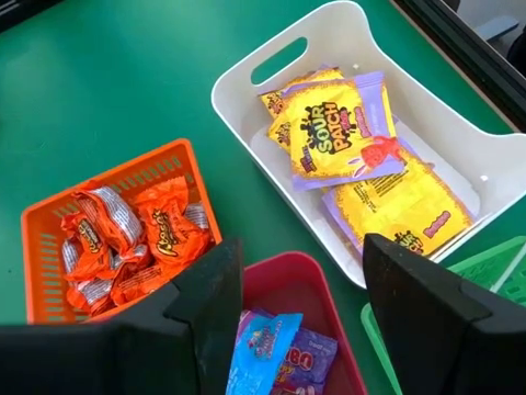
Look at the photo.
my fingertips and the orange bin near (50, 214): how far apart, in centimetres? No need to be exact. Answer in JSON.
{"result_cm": 27}
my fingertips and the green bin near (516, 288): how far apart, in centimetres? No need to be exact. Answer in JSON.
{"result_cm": 20}
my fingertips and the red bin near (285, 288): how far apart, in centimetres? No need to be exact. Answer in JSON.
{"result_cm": 17}
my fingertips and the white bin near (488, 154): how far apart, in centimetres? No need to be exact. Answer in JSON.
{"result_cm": 19}
